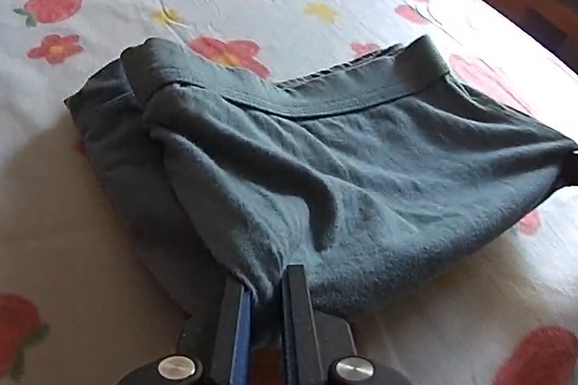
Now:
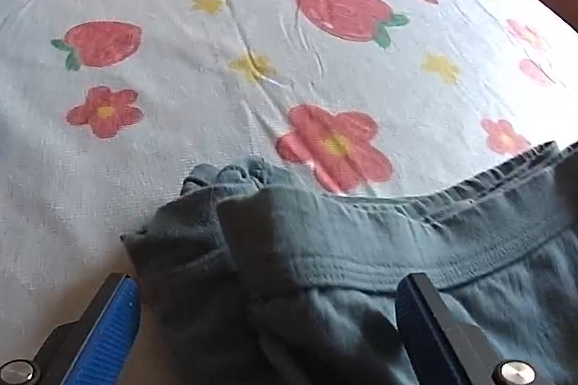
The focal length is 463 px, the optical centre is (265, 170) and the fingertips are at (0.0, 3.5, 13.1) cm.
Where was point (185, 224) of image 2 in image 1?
[103, 80]
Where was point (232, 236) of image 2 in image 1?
[132, 79]
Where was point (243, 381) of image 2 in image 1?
[141, 165]
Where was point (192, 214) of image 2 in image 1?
[108, 74]
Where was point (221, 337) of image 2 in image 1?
[125, 140]
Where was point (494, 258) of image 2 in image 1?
[333, 106]
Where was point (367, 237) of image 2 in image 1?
[222, 75]
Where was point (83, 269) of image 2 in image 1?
[42, 139]
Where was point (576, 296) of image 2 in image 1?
[418, 138]
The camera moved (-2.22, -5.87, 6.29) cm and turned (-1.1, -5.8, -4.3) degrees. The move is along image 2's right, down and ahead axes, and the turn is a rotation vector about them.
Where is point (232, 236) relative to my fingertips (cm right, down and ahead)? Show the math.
Match in image 1: (132, 79)
Lens distortion: small
Corrected for the turn = (132, 79) rotated by (1.1, 5.8, 4.3) degrees = (188, 64)
Shift in y = 64 − 236 = -172 px
Pixels from centre = 64 − 170 = -106 px
Depth = (focal length × move down − pixels from centre × move ahead) / shift = (463 × (-5.87) − (-106) × 6.29) / (-172) = (-2717.81 − (-666.74)) / (-172) = -2051.07 / (-172) = 11.9 cm
Right of the camera = (x − centre x) × depth / focal length = (232 − 265) × 11.9 / 463 = -0.8 cm
Down from the camera = (y − centre y) × depth / focal length = (236 − 170) × 11.9 / 463 = 1.7 cm
Offset = (right, down, depth) − fingertips = (-0.8, 1.7, 11.9) − (0.0, 3.5, 13.1) = (-0.8, -1.8, -1.2) cm
Between the fingers? no
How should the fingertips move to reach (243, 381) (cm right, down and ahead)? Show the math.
Match in image 1: (141, 165)
Lens distortion: significant, but it mostly cancels in the depth
Corrected for the turn = (141, 165) rotated by (1.1, 5.8, 4.3) degrees = (191, 149)
Shift in y = 149 − 381 = -232 px
Pixels from centre = 149 − 170 = -21 px
Depth = (focal length × move down − pixels from centre × move ahead) / shift = (463 × (-5.87) − (-21) × 6.29) / (-232) = (-2717.81 − (-132.09)) / (-232) = -2585.72 / (-232) = 11.1 cm
Right of the camera ≈ -0.6 cm
Down from the camera ≈ 5.5 cm
Offset = (right, down, depth) − fingertips = (-0.6, 5.5, 11.1) − (0.0, 3.5, 13.1) = (-0.6, 2.0, -2.0) cm
Between the fingers? maybe
